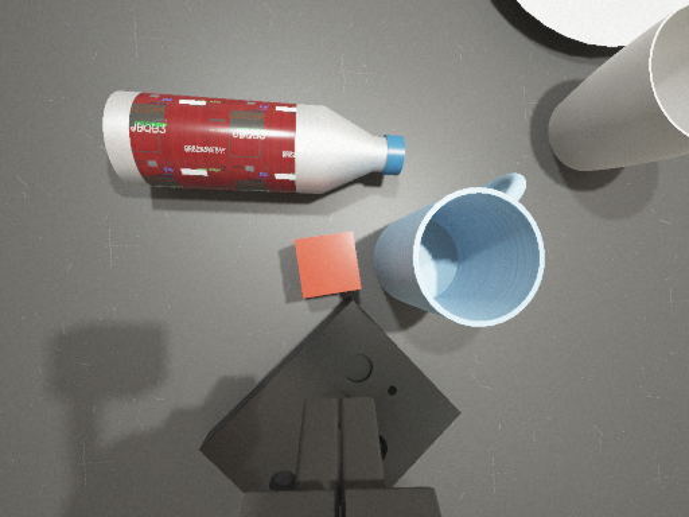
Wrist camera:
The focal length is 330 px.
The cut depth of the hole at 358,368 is 0.6 centimetres.
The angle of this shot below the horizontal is 83 degrees.
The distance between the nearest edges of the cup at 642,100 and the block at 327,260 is 20.5 centimetres.
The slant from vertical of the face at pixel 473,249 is 0 degrees.
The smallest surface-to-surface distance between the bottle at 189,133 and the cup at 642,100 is 14.7 centimetres.
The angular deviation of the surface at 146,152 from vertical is 58 degrees.
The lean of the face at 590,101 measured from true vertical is 6 degrees.
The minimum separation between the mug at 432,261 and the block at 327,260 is 2.1 centimetres.
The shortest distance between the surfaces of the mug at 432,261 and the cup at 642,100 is 8.6 centimetres.
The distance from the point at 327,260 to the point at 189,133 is 12.3 centimetres.
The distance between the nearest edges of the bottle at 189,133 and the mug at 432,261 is 3.1 centimetres.
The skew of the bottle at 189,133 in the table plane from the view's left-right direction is 1 degree.
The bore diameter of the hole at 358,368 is 2.3 centimetres.
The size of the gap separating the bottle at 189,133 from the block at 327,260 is 3.3 centimetres.
